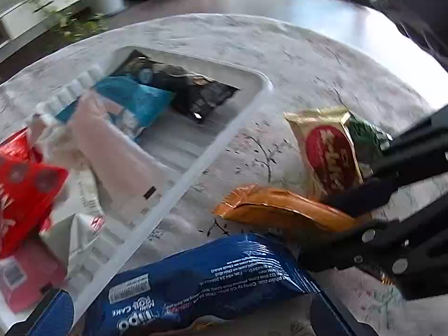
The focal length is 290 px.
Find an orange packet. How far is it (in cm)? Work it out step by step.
Location: (251, 204)
Edges: (281, 229), (291, 192)
Size in pixels = sqrt((291 - 281)**2 + (229 - 192)**2) = 38 px
True size ~ 2.3 cm
Depth = focal length * true size / size in pixels = 290 * 2.3 / 38 = 17.6 cm
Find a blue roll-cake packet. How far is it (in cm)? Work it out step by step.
Location: (227, 276)
Edges: (178, 252), (199, 317)
Size in pixels = sqrt((199 - 178)**2 + (317 - 252)**2) = 68 px
True size ~ 3.6 cm
Depth = focal length * true size / size in pixels = 290 * 3.6 / 68 = 15.4 cm
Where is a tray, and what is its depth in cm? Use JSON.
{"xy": [183, 145], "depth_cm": 23.4}
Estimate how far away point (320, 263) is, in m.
0.147
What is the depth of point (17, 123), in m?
0.303
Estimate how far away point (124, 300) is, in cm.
14.7
